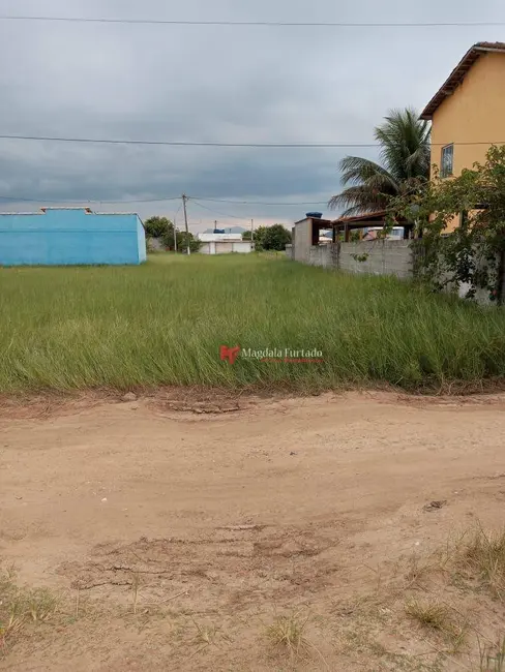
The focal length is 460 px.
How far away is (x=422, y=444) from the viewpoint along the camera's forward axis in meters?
3.81

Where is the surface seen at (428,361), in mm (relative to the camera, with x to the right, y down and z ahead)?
(2001, 288, 5242)

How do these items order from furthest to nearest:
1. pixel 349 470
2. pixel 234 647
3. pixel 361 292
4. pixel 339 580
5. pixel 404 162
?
pixel 404 162, pixel 361 292, pixel 349 470, pixel 339 580, pixel 234 647

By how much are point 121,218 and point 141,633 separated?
33909 mm

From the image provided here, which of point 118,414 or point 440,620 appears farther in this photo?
point 118,414

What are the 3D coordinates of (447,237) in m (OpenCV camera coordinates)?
(3.11, -1.58, 7.37)

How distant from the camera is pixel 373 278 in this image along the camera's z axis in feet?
37.3

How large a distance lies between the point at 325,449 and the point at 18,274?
817 inches

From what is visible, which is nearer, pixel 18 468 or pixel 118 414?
pixel 18 468

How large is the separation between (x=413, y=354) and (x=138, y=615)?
13.3 ft

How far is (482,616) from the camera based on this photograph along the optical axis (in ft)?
6.79

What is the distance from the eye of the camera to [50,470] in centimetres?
347

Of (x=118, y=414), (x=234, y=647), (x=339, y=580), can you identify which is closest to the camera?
(x=234, y=647)

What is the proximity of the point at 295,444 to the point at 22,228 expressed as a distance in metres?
34.1

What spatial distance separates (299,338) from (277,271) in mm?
14139

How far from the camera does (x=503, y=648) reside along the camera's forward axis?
6.14 feet

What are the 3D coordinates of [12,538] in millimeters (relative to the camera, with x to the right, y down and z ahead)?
(-1409, 1190, 2719)

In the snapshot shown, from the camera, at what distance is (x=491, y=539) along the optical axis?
2.54 meters

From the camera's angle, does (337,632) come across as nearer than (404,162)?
Yes

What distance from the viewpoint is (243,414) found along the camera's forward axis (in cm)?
448

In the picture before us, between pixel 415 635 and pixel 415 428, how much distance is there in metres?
2.29

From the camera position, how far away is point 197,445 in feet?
12.7

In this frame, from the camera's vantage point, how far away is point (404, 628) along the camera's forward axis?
6.58 feet
